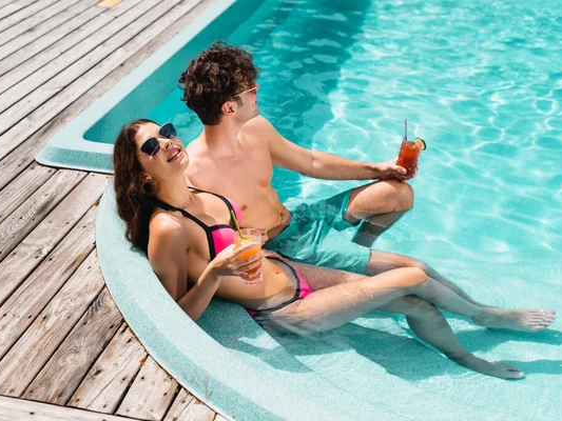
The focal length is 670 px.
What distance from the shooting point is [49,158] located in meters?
3.94

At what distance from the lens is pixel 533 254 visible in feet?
13.8

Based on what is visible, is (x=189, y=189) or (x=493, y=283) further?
(x=493, y=283)

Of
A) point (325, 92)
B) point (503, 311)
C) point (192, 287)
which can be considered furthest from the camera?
point (325, 92)

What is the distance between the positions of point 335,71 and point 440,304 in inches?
156

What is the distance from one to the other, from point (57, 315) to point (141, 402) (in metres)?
0.67

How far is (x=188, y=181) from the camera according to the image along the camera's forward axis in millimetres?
3193

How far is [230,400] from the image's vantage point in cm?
226

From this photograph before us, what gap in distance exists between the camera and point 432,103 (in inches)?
234

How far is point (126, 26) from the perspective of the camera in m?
6.20

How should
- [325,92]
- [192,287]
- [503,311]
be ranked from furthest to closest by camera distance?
1. [325,92]
2. [503,311]
3. [192,287]

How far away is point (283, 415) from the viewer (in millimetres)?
2164

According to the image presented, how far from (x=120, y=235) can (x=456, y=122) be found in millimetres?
3546

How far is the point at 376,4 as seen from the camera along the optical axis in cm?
815

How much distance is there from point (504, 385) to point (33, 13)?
5.69m

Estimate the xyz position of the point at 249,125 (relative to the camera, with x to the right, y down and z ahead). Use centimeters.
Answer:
(-16, -43, 338)

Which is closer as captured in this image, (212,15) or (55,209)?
(55,209)

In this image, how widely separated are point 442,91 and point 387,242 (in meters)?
2.45

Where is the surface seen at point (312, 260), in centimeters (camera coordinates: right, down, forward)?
(16, 25, 340)

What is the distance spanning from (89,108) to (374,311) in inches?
93.7

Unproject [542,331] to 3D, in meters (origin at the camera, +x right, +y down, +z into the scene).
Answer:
(1.32, 0.61, 3.37)

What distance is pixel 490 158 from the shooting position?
16.9ft

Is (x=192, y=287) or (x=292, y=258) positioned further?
(x=292, y=258)
